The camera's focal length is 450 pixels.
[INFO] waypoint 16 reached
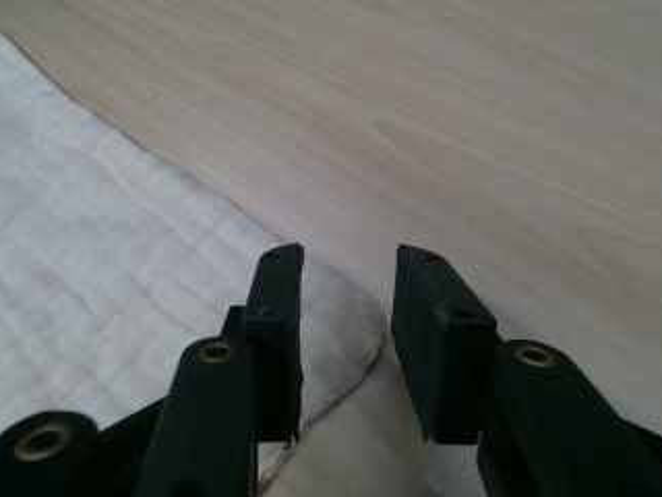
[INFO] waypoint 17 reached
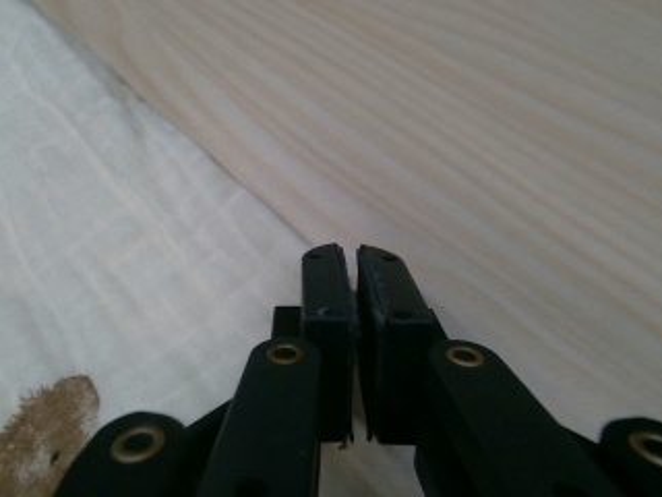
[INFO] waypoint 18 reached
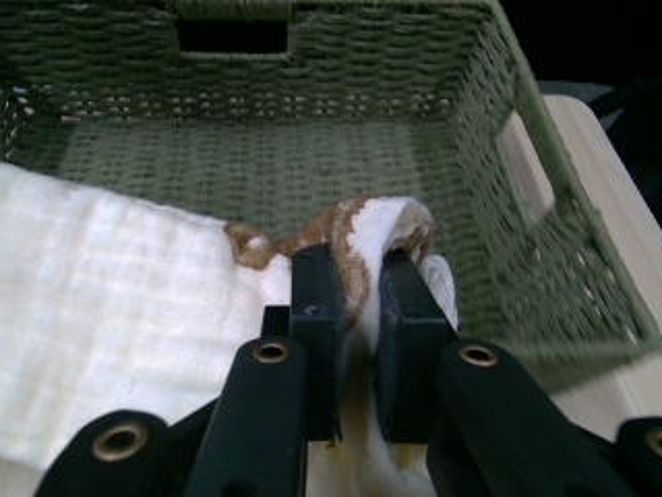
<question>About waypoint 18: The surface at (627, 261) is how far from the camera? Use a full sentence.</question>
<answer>The distance from the camera to the surface at (627, 261) is 36.8 cm.</answer>
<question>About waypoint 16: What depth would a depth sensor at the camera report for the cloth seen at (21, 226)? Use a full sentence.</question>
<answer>The cloth seen at (21, 226) is at a depth of 14.8 cm.</answer>
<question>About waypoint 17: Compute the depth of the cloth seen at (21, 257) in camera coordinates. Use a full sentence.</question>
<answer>The cloth seen at (21, 257) lies at roughly 12.1 cm from the camera.</answer>
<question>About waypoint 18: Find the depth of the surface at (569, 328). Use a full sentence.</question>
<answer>The camera depth at the surface at (569, 328) is 24.5 cm.</answer>
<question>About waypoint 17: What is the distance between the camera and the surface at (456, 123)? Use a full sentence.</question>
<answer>The range from the camera to the surface at (456, 123) is 15.1 cm.</answer>
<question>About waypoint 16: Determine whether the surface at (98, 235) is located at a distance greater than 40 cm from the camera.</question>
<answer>No</answer>
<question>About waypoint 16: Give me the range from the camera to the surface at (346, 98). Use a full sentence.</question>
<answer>The surface at (346, 98) appears at a camera distance of 17.2 cm.</answer>
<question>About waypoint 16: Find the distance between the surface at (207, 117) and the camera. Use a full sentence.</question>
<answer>In camera coordinates, the surface at (207, 117) has a depth of 17.0 cm.</answer>
